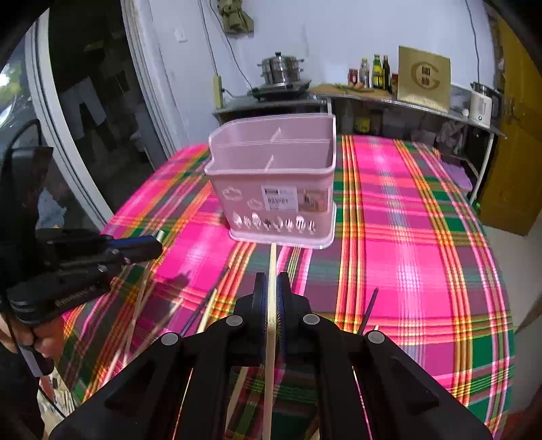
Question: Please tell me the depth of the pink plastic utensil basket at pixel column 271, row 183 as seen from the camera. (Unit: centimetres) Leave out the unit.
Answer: 20.9

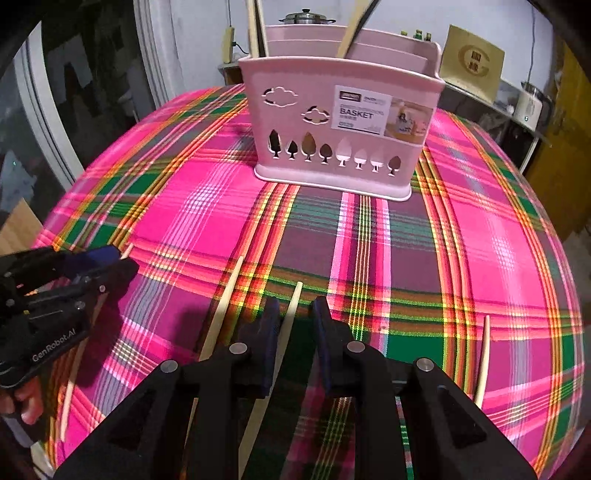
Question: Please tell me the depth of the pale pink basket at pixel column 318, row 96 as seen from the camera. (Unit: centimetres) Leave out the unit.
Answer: 12.7

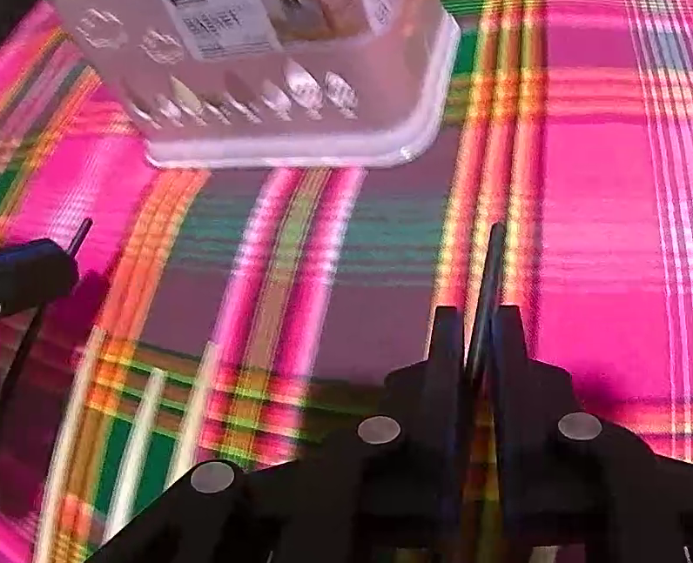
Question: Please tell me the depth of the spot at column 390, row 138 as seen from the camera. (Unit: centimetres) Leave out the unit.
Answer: 19.2

